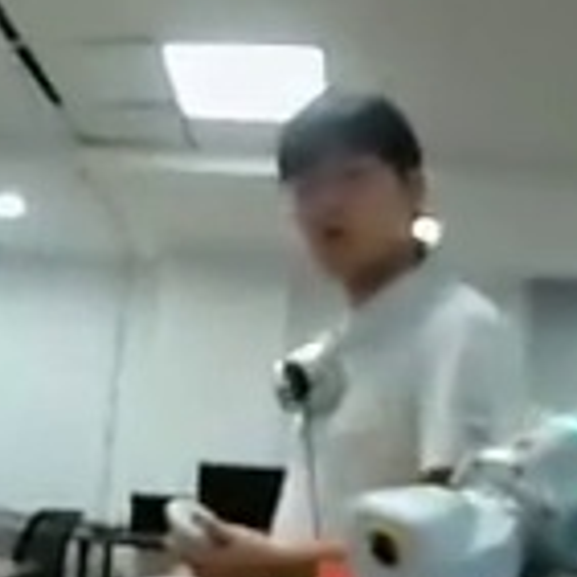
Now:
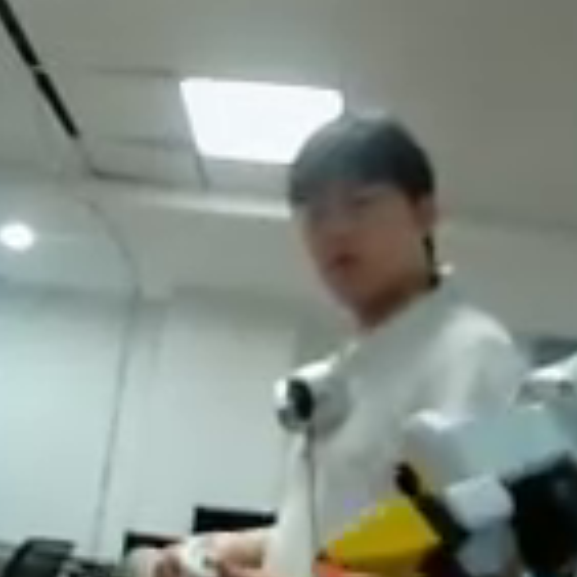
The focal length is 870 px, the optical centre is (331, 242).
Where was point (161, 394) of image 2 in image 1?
[160, 353]
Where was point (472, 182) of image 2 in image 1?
[456, 130]
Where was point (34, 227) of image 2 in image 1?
[24, 195]
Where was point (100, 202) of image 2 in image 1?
[88, 168]
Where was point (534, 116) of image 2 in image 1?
[515, 65]
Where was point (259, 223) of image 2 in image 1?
[247, 180]
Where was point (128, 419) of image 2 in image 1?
[128, 379]
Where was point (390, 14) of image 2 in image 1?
out of view
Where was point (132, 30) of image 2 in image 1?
[112, 1]
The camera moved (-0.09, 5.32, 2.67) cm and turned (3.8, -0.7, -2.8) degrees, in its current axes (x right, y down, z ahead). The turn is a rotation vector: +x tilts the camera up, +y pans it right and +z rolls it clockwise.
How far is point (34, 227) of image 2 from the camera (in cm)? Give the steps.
Same point in image 1: (24, 195)
Lens distortion: too large to triangulate
Depth ~ 447.3 cm
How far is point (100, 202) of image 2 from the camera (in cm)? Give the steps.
Same point in image 1: (88, 168)
Lens distortion: too large to triangulate
Depth ~ 412.0 cm
